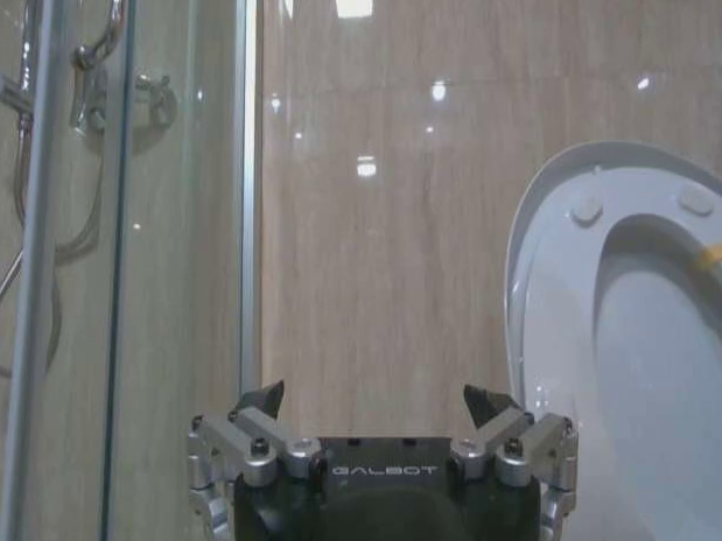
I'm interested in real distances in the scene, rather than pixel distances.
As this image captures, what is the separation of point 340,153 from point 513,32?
42.8cm

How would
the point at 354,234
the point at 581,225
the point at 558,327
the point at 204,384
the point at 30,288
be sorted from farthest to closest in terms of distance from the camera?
1. the point at 354,234
2. the point at 204,384
3. the point at 581,225
4. the point at 558,327
5. the point at 30,288

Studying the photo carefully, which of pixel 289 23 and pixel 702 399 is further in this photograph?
pixel 289 23

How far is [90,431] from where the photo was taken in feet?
1.209

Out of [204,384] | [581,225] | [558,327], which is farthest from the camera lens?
[204,384]

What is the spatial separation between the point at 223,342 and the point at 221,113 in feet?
1.009

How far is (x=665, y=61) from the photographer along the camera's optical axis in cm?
78.2

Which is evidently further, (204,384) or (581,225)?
(204,384)

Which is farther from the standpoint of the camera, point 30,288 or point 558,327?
point 558,327

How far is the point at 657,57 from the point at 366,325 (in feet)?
2.383

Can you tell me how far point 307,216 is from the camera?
770 millimetres

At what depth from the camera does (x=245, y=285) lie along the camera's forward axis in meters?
0.709

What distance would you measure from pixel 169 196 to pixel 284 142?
34.8 cm

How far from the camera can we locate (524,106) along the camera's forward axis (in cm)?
79.5

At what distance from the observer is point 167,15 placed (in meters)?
0.512

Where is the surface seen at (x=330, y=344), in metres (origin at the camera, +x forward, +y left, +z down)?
(0.711, 0.060, 0.104)

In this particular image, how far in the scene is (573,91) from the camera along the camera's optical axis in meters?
0.790

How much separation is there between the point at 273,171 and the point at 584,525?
682 millimetres

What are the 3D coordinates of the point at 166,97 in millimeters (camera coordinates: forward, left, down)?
(498, 257, -170)

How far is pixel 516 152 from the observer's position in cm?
77.5

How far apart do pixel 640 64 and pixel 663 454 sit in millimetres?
639

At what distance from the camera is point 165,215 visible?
1.597ft

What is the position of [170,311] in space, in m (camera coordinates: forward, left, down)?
(0.507, 0.256, 0.042)
